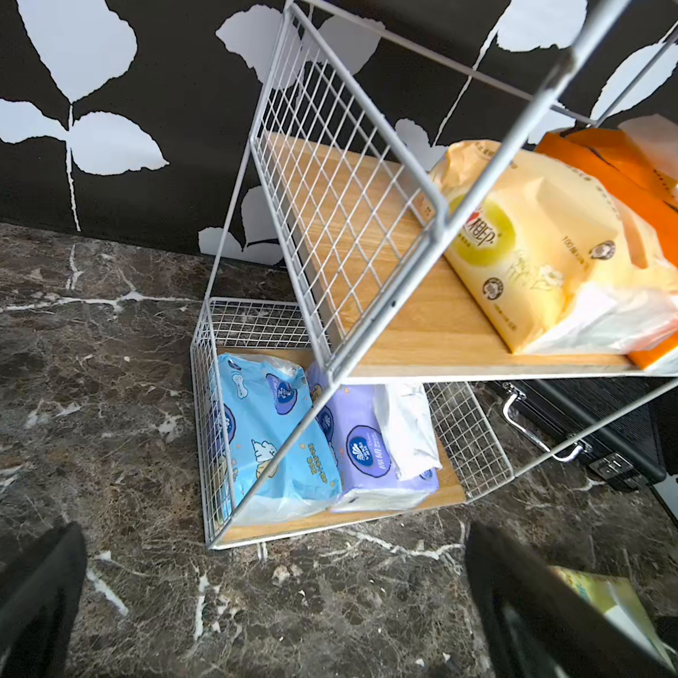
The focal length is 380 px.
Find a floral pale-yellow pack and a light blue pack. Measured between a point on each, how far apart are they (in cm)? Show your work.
Floral pale-yellow pack: pixel (557, 260), depth ≈ 18.5 cm
Light blue pack: pixel (264, 382), depth ≈ 37.1 cm
Difference in the image plane ≈ 17.2 cm
Depth difference = 37.1 - 18.5 = 18.6 cm
Distance = √(difference in the image plane² + depth difference²) = √(17.2² + 18.6²) = 25.3 cm
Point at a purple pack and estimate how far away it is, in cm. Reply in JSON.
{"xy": [346, 420], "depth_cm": 35.6}
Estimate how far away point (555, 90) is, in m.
0.082
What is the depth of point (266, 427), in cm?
33.5
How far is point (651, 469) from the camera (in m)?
0.505
